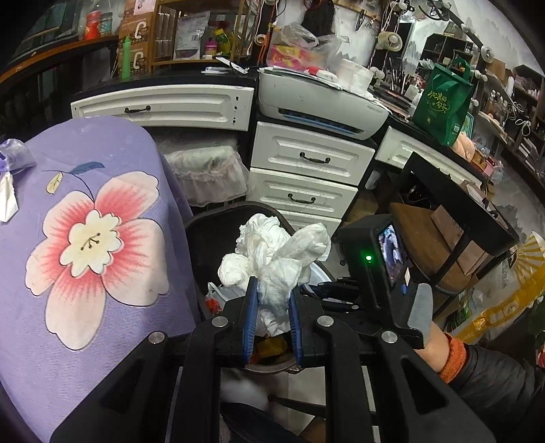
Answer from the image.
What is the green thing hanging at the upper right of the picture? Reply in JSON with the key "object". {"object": "bag"}
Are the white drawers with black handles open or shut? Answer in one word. Shut
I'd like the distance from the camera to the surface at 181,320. around 128 millimeters
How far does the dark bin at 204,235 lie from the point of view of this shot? around 402 millimeters
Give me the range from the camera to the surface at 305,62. around 500 millimeters
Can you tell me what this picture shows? A cluttered room with a flower-patterned cloth on the left, a dark bin with crumpled white material in it, white drawers behind, and a person's hand holding a black device with dark gripper fingers at the bottom.
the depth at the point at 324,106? around 520 millimeters
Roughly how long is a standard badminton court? A standard badminton court is about 13.4 metres long.
